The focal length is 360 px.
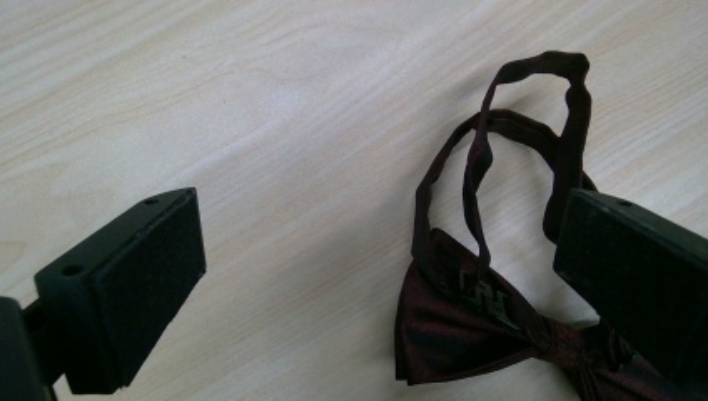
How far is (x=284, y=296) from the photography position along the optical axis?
14.9 centimetres

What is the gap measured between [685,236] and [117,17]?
0.689ft

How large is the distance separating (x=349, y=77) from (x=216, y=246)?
3.61 inches

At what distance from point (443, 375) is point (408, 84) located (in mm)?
120

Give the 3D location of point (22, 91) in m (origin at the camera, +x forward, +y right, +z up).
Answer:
(0.155, -0.143, 0.047)

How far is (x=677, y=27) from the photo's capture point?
0.163 meters

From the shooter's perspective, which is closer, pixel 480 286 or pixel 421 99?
pixel 480 286

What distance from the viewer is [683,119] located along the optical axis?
0.521 ft

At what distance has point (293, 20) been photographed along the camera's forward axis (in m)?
0.160

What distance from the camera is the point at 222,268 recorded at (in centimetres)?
15.0

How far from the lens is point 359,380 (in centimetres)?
14.6

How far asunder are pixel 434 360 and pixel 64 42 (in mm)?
206

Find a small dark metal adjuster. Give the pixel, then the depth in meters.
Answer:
[480, 296], 0.132 meters

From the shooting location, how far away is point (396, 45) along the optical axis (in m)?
0.160

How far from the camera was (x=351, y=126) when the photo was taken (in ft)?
0.513

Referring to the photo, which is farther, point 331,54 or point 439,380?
point 331,54

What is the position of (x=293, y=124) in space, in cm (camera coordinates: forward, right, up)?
(15.6, -2.6, 3.3)
